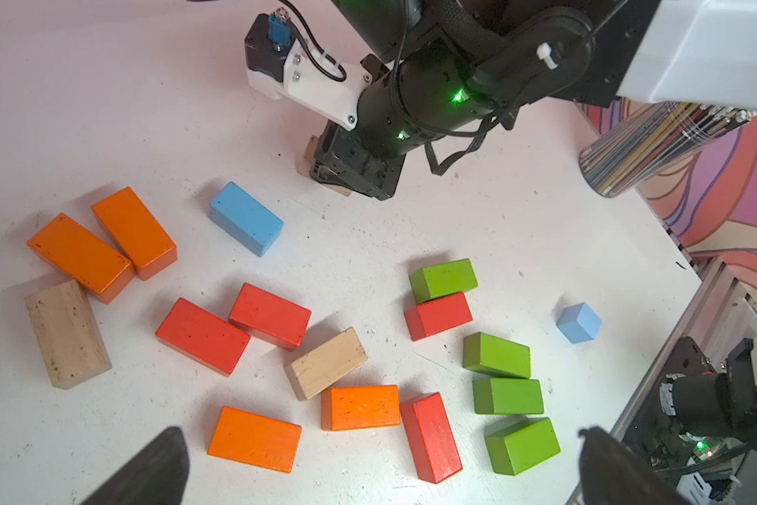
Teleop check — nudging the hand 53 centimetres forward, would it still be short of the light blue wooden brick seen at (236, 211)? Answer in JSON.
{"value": false}
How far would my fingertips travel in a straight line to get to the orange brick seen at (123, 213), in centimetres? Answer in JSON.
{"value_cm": 28.8}
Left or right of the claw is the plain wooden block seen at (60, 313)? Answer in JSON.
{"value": "left"}
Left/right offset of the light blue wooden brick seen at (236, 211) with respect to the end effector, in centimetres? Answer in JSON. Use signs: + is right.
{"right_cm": -12.1}
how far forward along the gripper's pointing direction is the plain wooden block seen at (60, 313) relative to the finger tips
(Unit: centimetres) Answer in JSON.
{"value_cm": 14.5}
